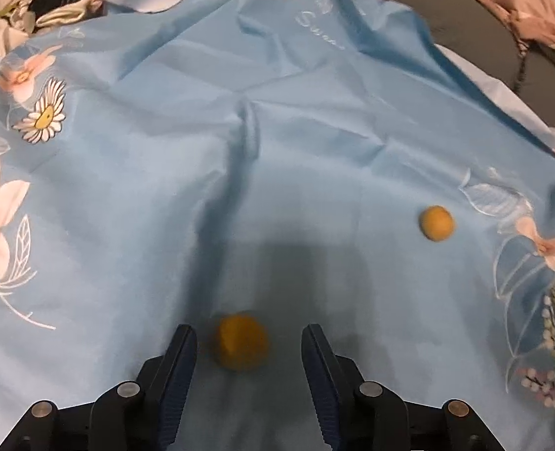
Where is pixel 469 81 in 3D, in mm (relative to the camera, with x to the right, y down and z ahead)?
(323, -245, 392)

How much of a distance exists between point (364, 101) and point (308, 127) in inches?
3.17

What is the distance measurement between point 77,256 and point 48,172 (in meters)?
0.073

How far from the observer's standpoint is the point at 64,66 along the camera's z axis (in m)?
0.206

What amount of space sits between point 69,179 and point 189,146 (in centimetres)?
8.8

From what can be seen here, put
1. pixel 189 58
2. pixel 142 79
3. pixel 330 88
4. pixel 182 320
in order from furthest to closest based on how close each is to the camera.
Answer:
pixel 189 58
pixel 330 88
pixel 142 79
pixel 182 320

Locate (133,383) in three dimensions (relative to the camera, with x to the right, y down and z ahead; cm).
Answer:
(-4.1, 4.5, 7.2)

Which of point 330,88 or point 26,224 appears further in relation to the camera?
point 330,88

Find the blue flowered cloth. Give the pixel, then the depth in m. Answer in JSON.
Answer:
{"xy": [164, 152], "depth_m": 0.167}

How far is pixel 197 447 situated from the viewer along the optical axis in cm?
11.0

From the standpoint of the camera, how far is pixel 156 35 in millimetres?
270

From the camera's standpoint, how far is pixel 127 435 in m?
0.053

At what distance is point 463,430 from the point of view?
0.055 m

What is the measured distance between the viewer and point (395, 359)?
0.158 metres

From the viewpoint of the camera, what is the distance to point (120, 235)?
0.518 ft

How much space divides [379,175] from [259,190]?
0.097m

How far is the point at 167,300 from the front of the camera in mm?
120

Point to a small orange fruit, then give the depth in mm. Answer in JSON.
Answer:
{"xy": [241, 341], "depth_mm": 127}

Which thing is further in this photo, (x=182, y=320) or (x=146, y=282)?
(x=146, y=282)
